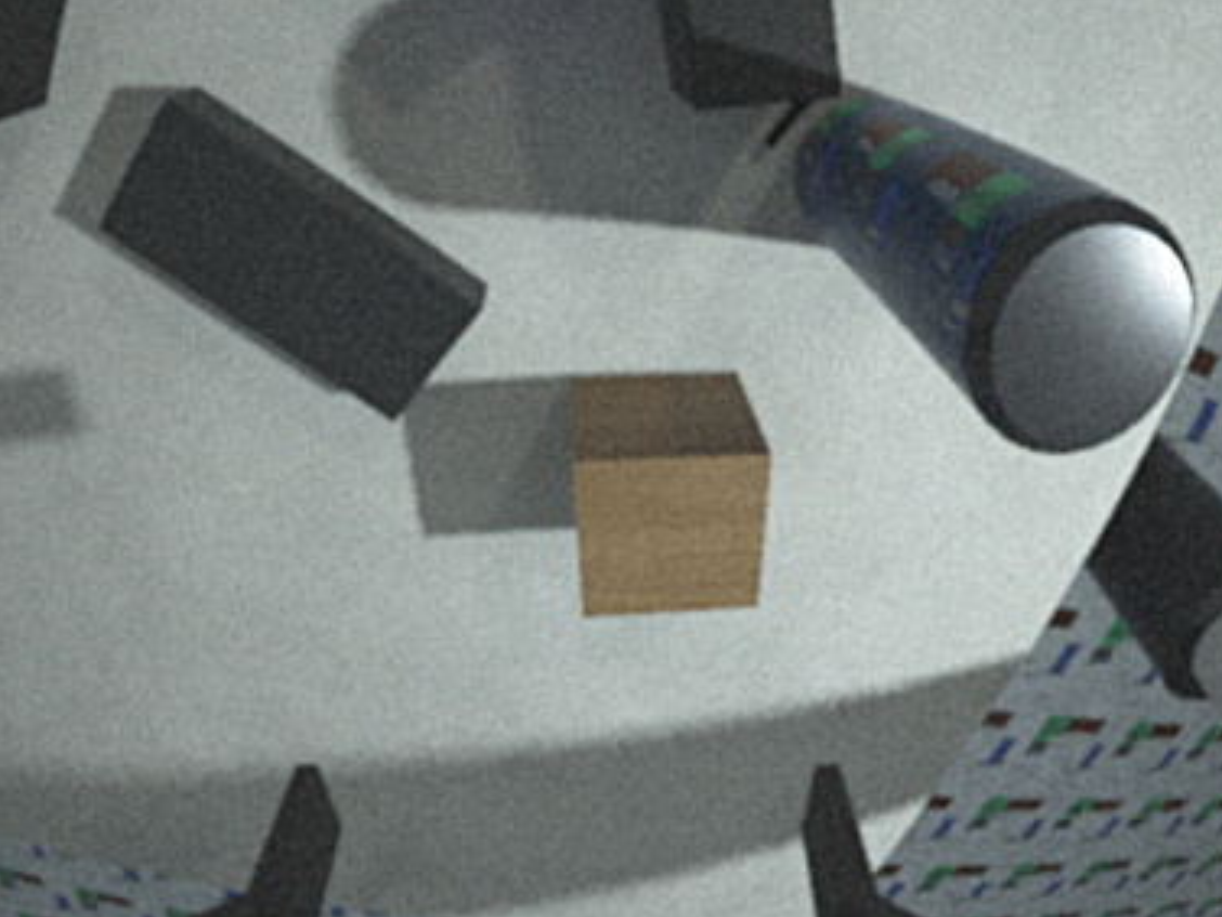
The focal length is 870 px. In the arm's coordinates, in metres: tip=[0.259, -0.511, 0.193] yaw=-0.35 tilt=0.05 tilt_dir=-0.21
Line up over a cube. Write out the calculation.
Cube: pixel (667, 492)
Where the gripper would land: (560, 373)
Offset right in the image ≈ 0.030 m
Offset up in the image ≈ -0.012 m
Image right, in the arm's axes = (cos(yaw), sin(yaw)) = (cos(-0.35), sin(-0.35)) = (0.939, -0.343)
Image up, in the arm's axes = (-sin(yaw), cos(yaw)) = (0.343, 0.939)
Move = offset right × image right + offset up × image up = 0.030 × (0.939, -0.343) + (-0.012) × (0.343, 0.939) = (0.024, -0.022) m
Target = tip + move = (0.259, -0.511) + (0.024, -0.022) = (0.283, -0.533) m
Distance to move = √(0.024² + (-0.022)²) = 0.033 m
Already lined up (within 0.02 m)? 0.033 ≥ 0.02, so no
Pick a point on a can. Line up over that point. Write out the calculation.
Can: pixel (1002, 271)
Where the gripper would land: (560, 373)
Offset right in the image ≈ 0.079 m
Offset up in the image ≈ 0.079 m
Image right, in the arm's axes = (cos(yaw), sin(yaw)) = (cos(-0.35), sin(-0.35)) = (0.939, -0.343)
Image up, in the arm's axes = (-sin(yaw), cos(yaw)) = (0.343, 0.939)
Move = offset right × image right + offset up × image up = 0.079 × (0.939, -0.343) + 0.079 × (0.343, 0.939) = (0.101, 0.047) m
Target = tip + move = (0.259, -0.511) + (0.101, 0.047) = (0.360, -0.464) m
Distance to move = √(0.101² + 0.047²) = 0.111 m
Already lined up (within 0.02 m)? 0.111 ≥ 0.02, so no
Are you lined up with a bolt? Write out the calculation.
Bolt: pixel (784, 121)
Where the gripper would land: (560, 373)
Offset right in the image ≈ 0.070 m
Offset up in the image ≈ 0.084 m
Image right, in the arm's axes = (cos(yaw), sin(yaw)) = (cos(-0.35), sin(-0.35)) = (0.939, -0.343)
Image up, in the arm's axes = (-sin(yaw), cos(yaw)) = (0.343, 0.939)
Move = offset right × image right + offset up × image up = 0.070 × (0.939, -0.343) + 0.084 × (0.343, 0.939) = (0.095, 0.055) m
Target = tip + move = (0.259, -0.511) + (0.095, 0.055) = (0.354, -0.456) m
Distance to move = √(0.095² + 0.055²) = 0.110 m
Lined up (within 0.02 m)? 0.110 ≥ 0.02, so no
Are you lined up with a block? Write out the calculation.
Block: pixel (290, 252)
Where the gripper would land: (560, 373)
Offset right in the image ≈ -0.075 m
Offset up in the image ≈ 0.057 m
Image right, in the arm's axes = (cos(yaw), sin(yaw)) = (cos(-0.35), sin(-0.35)) = (0.939, -0.343)
Image up, in the arm's axes = (-sin(yaw), cos(yaw)) = (0.343, 0.939)
Move = offset right × image right + offset up × image up = -0.075 × (0.939, -0.343) + 0.057 × (0.343, 0.939) = (-0.051, 0.079) m
Target = tip + move = (0.259, -0.511) + (-0.051, 0.079) = (0.208, -0.432) m
Distance to move = √((-0.051)² + 0.079²) = 0.094 m
Lined up (within 0.02 m)? 0.094 ≥ 0.02, so no
